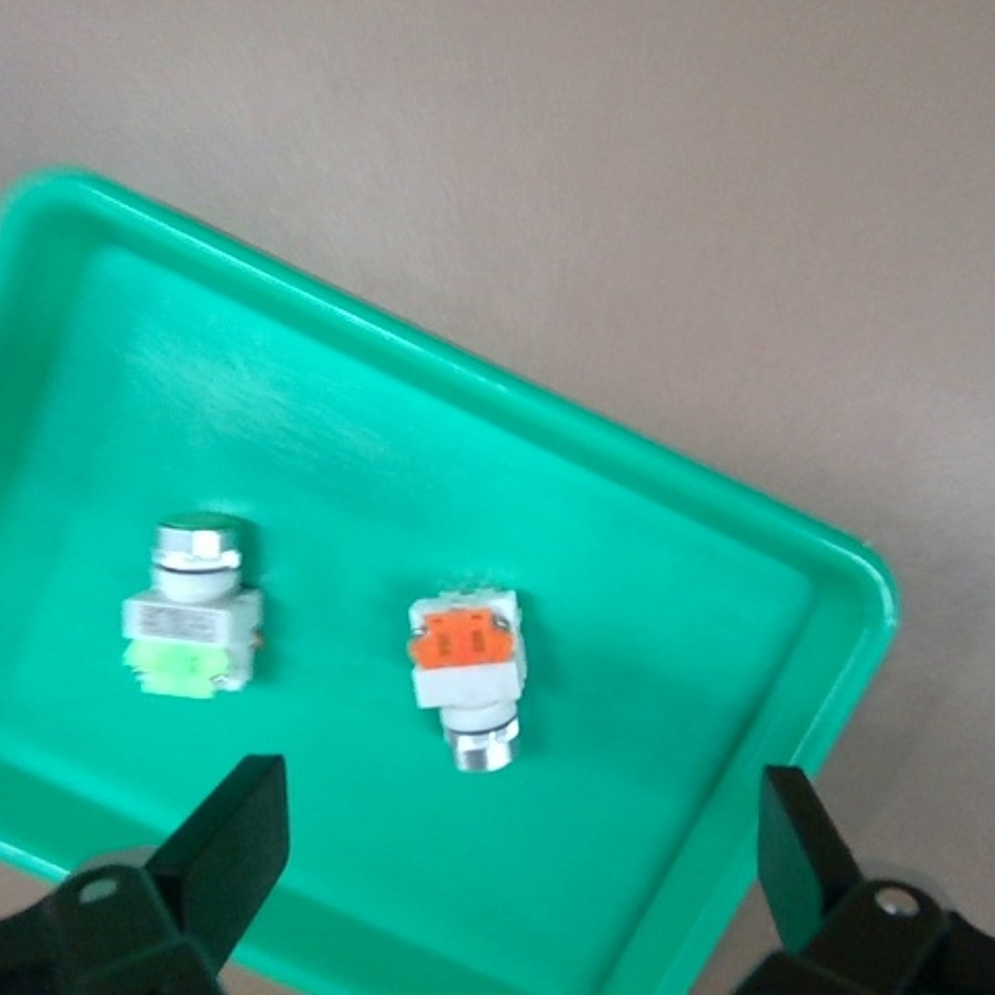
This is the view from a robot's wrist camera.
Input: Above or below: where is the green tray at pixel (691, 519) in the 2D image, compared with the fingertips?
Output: The green tray at pixel (691, 519) appears above the fingertips in the 2D image.
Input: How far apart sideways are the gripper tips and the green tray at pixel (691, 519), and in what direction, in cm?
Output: About 5.4 cm right, I think.
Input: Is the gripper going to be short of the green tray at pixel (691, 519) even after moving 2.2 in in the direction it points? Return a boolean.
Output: true
